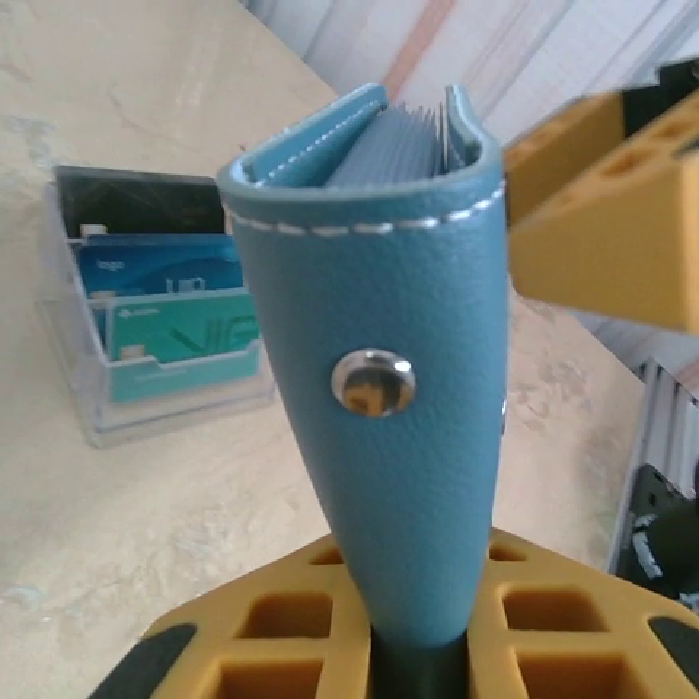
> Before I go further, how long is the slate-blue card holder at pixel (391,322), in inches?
2.5 in.
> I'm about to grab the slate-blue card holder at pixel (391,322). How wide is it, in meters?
0.021 m.
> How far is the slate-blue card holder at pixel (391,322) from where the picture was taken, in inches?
1.7 in.
